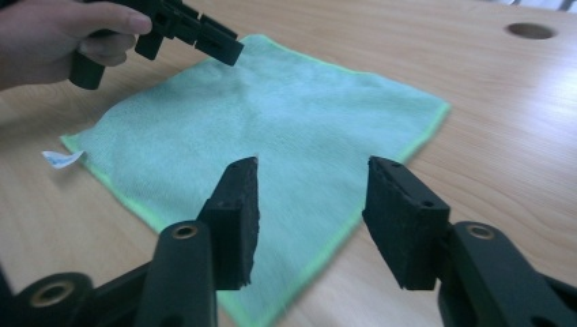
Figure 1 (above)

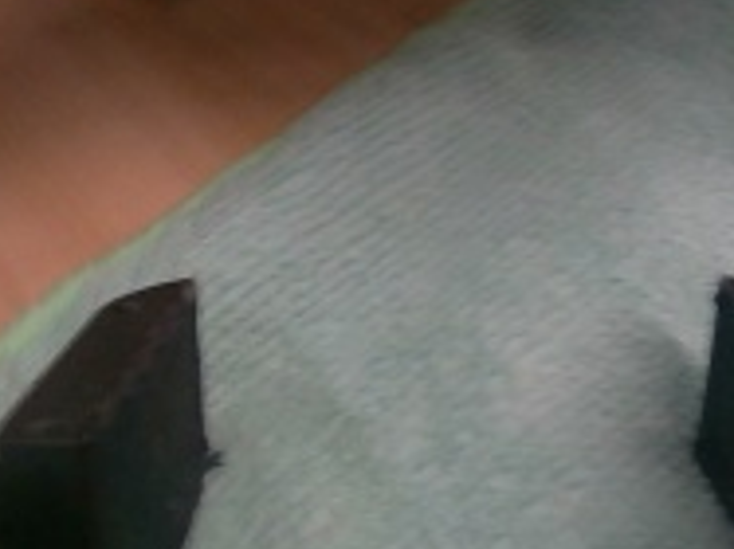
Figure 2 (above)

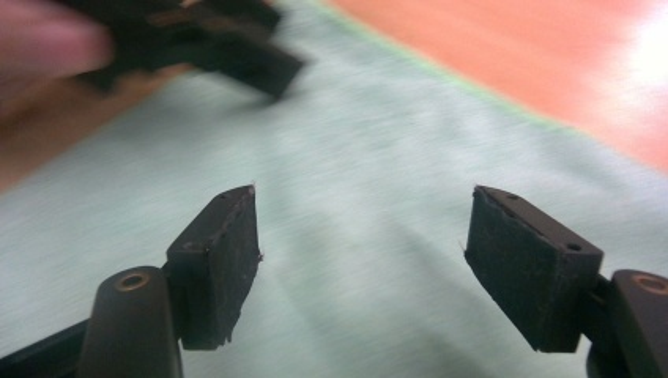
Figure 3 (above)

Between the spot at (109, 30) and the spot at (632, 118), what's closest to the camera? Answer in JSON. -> {"estimate": "spot at (109, 30)"}
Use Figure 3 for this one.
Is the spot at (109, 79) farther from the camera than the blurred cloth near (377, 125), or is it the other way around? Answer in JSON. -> {"estimate": "blurred cloth near (377, 125)"}
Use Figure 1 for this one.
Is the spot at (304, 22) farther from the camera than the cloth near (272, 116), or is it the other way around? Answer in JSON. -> {"estimate": "spot at (304, 22)"}
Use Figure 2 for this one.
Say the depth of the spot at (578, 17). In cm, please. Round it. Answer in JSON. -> {"estimate_cm": 15}
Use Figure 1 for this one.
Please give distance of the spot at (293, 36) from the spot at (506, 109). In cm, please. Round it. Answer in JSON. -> {"estimate_cm": 26}
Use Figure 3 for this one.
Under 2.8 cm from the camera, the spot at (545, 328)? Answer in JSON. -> {"estimate": false}
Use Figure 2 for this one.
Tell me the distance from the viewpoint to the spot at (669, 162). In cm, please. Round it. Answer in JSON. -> {"estimate_cm": 13}
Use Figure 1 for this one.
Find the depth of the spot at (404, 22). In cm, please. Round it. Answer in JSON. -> {"estimate_cm": 40}
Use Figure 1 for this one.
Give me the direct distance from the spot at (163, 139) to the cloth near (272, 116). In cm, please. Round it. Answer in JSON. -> {"estimate_cm": 10}
